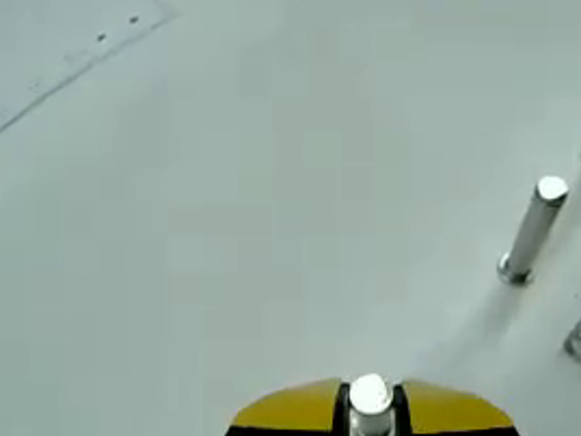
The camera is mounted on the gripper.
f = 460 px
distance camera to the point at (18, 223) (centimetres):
25
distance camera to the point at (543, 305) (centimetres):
17
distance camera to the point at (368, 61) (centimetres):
29
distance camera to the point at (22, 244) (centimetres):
24
